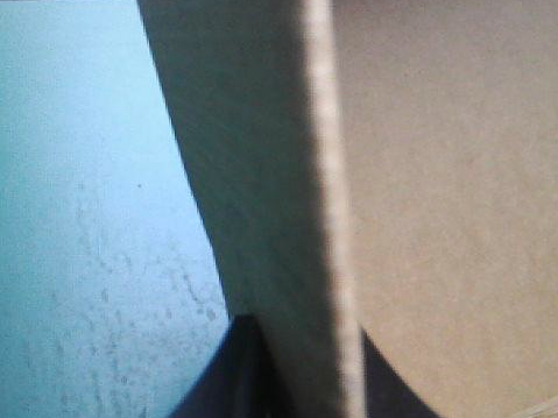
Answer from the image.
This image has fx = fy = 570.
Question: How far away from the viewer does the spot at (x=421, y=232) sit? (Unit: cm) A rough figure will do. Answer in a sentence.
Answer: The spot at (x=421, y=232) has a depth from the camera of 18 cm.

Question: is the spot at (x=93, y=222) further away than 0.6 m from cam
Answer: no

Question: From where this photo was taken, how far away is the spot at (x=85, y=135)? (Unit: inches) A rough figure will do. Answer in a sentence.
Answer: The spot at (x=85, y=135) lies at roughly 16 in from the camera.

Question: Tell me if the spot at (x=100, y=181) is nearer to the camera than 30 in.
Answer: yes

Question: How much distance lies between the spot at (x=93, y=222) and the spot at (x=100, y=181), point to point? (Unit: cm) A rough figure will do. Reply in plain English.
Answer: Straight-line distance, the spot at (x=93, y=222) to the spot at (x=100, y=181): 3 cm.

